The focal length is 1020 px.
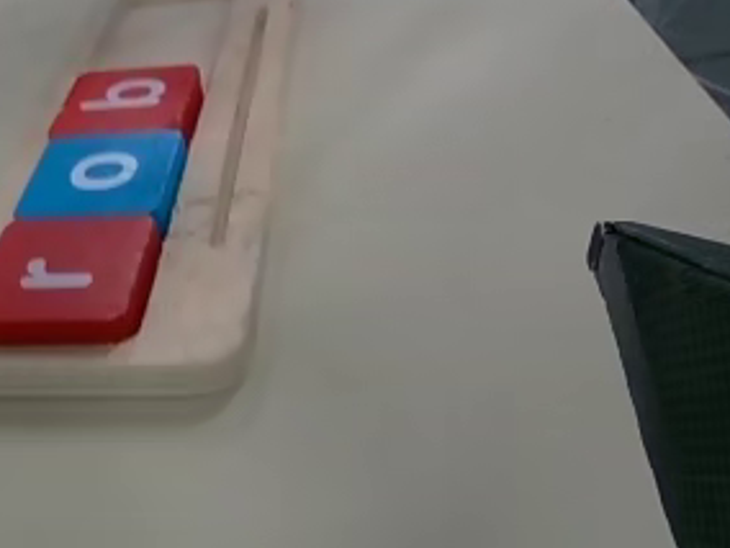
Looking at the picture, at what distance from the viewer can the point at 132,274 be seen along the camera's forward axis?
17.3 cm

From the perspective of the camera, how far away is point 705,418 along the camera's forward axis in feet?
0.293

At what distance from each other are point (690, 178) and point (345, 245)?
2.66 inches

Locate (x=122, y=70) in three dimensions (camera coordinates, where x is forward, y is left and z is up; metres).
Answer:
(0.236, 0.058, 0.049)

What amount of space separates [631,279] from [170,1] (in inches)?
8.42

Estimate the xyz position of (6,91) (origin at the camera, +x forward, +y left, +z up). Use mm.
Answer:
(256, 95, 48)

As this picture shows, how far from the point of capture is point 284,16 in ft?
0.868

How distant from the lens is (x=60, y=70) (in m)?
0.260

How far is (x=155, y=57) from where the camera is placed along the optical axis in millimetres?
255

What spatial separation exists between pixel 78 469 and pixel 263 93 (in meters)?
0.106

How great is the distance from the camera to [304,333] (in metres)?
0.178

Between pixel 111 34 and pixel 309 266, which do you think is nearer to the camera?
pixel 309 266

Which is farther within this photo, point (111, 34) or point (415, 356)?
point (111, 34)

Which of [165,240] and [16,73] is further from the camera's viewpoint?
[16,73]

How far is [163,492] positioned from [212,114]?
0.327 ft

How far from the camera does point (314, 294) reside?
18.6 cm

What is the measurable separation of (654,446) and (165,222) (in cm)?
11.3

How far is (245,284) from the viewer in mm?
176

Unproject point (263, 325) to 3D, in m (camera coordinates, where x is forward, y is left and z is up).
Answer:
(0.180, 0.018, -0.009)

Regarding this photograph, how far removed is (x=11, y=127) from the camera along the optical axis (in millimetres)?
242
